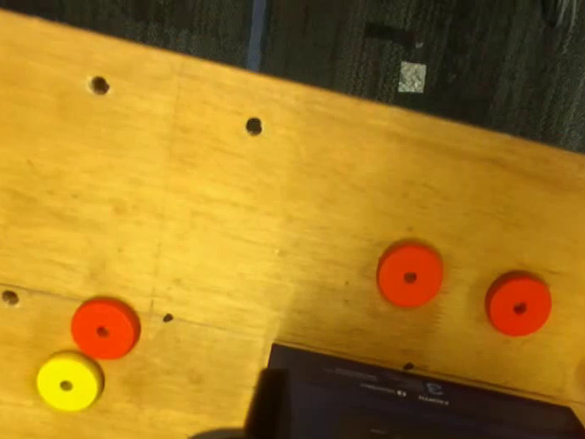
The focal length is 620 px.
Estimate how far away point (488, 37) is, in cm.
110.7
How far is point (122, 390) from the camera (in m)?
0.38
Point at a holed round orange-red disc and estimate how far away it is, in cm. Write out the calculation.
Location: (106, 320)
Edges: (71, 328), (139, 328)
Size in pixels = 139 − 71 = 68 px
Real size ≈ 3.8 cm
Depth = focal length × real size ÷ size in pixels = 620 × 3.8 ÷ 68 = 34.6 cm
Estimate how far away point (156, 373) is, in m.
0.38
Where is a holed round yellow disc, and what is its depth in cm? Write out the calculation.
Location: (69, 375)
Edges: (48, 360), (91, 403)
Size in pixels = √((91 − 48)² + (403 − 360)²) = 61 px
Real size ≈ 3.5 cm
Depth = focal length × real size ÷ size in pixels = 620 × 3.5 ÷ 61 = 35.6 cm
